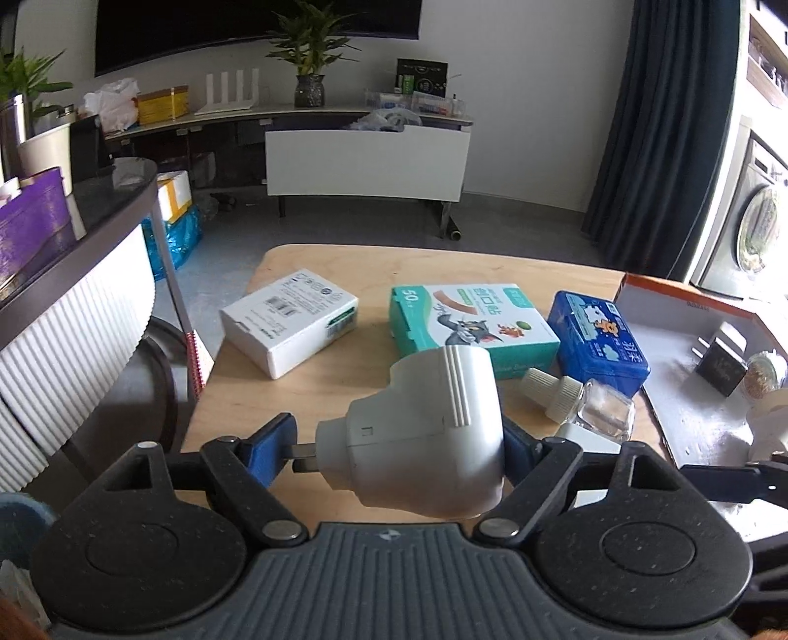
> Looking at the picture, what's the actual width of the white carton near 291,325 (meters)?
around 0.082 m
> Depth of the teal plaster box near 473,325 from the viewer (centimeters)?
around 23.3 cm
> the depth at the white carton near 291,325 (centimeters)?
around 22.7 cm
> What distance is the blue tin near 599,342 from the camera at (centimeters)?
around 22.6 cm
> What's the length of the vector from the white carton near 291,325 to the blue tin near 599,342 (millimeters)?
around 206 mm
